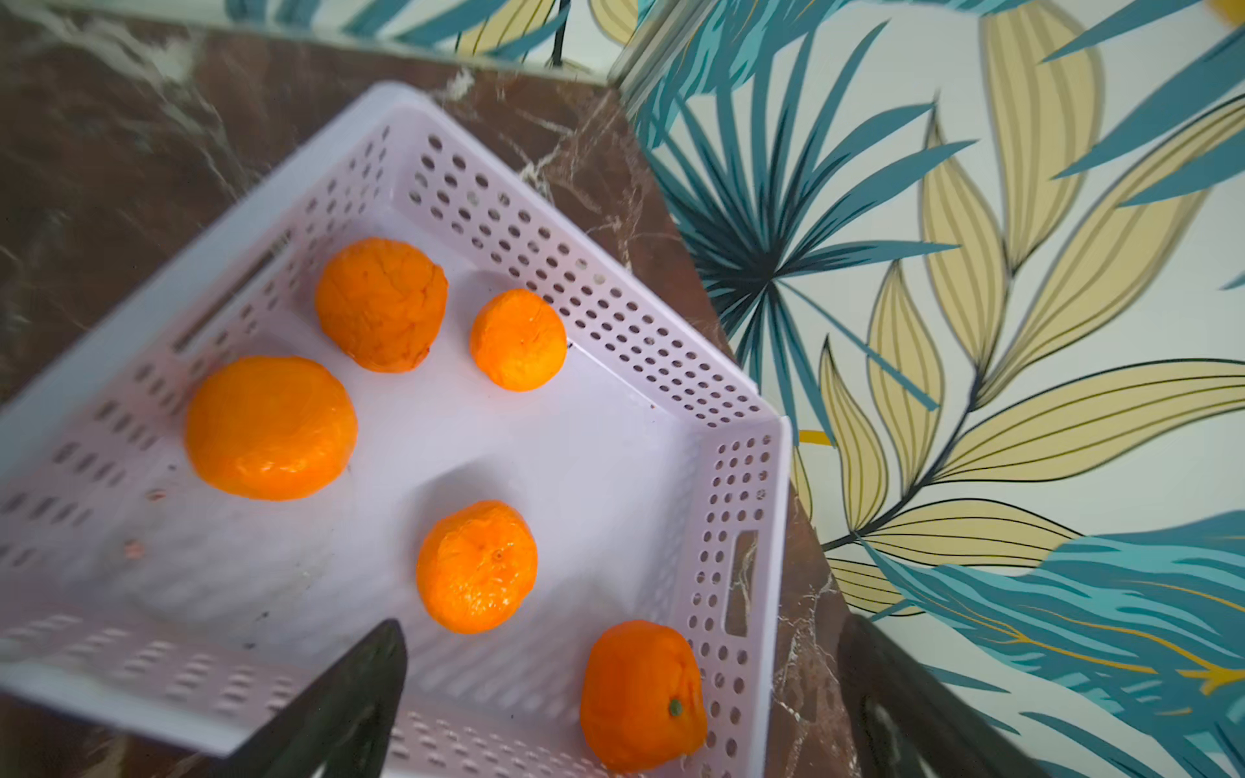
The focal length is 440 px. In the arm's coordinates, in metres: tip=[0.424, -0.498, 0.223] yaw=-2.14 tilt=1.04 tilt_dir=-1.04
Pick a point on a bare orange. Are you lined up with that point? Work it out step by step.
Bare orange: pixel (477, 552)
Spot straight below the gripper: (420, 612)
Gap right in the picture ≈ 0.018 m
Gap up in the picture ≈ 0.025 m
Picture right, in the arm's axes = (cos(yaw), sin(yaw)) = (cos(-2.14), sin(-2.14)) = (-0.539, -0.842)
Picture up, in the arm's axes = (-sin(yaw), cos(yaw)) = (0.842, -0.539)
Move = gap right × picture right + gap up × picture up = 0.018 × (-0.539, -0.842) + 0.025 × (0.842, -0.539) = (0.011, -0.029) m
Target = tip + move = (0.424, -0.498) + (0.011, -0.029) = (0.435, -0.527) m
Length of the move = √(0.011² + (-0.029)²) = 0.031 m
Lined up (within 0.02 m)? 0.031 ≥ 0.02, so no
